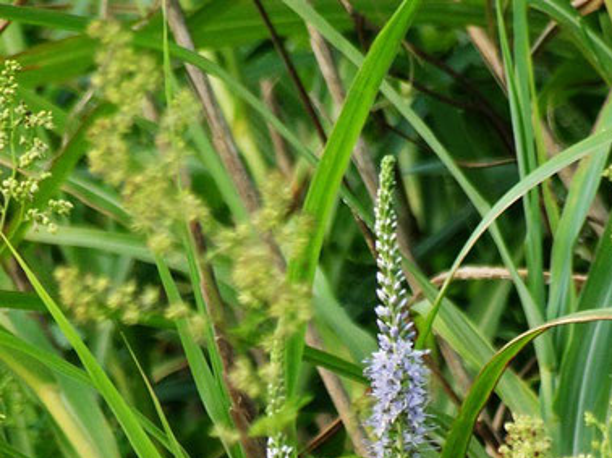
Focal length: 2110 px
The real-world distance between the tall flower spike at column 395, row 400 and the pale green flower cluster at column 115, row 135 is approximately 20.7 cm.
